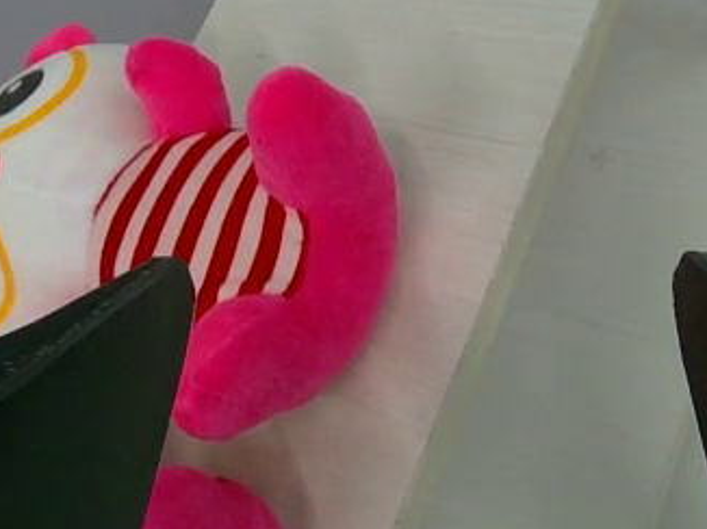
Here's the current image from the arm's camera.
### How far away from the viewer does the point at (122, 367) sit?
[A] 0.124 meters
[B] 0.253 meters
A

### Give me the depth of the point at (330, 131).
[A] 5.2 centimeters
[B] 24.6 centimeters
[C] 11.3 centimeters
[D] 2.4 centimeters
B

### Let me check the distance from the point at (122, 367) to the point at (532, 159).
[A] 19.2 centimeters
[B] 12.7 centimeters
A

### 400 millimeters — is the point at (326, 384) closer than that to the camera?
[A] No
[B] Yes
B

